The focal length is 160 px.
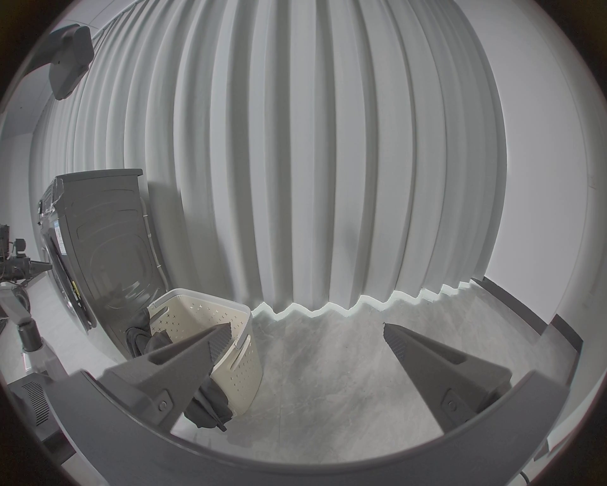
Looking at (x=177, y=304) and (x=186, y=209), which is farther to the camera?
(x=186, y=209)

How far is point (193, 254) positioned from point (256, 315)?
0.492m

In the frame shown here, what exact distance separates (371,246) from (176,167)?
3.713 ft

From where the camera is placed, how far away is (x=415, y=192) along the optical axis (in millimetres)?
758

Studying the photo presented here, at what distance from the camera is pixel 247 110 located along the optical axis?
602mm

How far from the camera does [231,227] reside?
2.362 ft

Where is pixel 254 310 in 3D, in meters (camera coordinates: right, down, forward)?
(-0.292, 0.401, 0.910)

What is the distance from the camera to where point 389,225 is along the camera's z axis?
78.8 cm

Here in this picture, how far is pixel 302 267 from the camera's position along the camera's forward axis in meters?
0.845

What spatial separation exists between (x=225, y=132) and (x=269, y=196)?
34.5 cm

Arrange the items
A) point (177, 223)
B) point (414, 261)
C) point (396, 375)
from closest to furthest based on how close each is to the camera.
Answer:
1. point (396, 375)
2. point (177, 223)
3. point (414, 261)

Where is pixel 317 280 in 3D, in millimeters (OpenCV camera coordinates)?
(72, 196, 844)

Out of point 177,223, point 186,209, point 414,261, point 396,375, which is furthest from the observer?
point 414,261

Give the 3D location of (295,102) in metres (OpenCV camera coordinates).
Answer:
(-0.037, -0.633, 0.601)

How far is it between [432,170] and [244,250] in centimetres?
105.7

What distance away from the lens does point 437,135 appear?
60.5cm

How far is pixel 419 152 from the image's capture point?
2.224ft

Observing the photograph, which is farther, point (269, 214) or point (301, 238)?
point (301, 238)

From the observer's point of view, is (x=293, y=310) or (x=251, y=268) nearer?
(x=251, y=268)

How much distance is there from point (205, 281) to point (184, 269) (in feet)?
0.545

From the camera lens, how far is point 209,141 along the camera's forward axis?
0.660 m

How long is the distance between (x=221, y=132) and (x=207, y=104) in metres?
0.230

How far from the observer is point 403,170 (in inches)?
26.53
